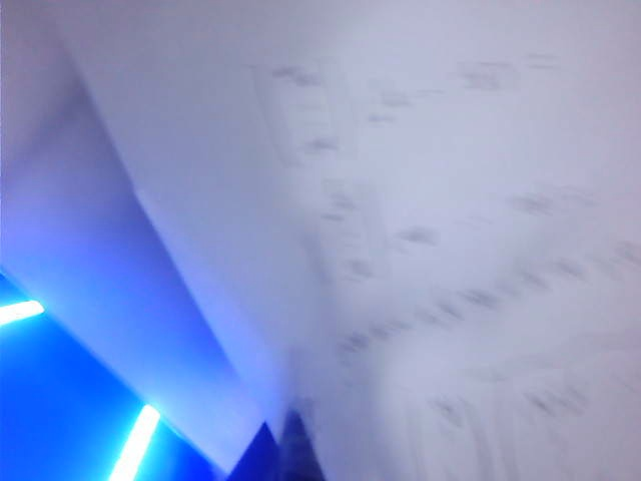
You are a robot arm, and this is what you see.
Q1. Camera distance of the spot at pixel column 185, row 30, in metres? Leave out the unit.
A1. 0.132

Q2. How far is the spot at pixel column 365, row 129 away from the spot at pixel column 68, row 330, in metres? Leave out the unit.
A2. 0.109

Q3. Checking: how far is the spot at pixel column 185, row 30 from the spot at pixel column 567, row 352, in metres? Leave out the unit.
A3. 0.155

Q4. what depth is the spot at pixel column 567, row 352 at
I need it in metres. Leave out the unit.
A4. 0.150

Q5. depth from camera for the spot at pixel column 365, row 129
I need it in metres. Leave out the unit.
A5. 0.138

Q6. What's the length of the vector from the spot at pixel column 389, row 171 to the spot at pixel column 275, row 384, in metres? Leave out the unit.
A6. 0.076

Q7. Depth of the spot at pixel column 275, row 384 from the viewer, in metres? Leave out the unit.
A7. 0.145

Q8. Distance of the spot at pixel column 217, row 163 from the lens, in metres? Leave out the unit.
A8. 0.137

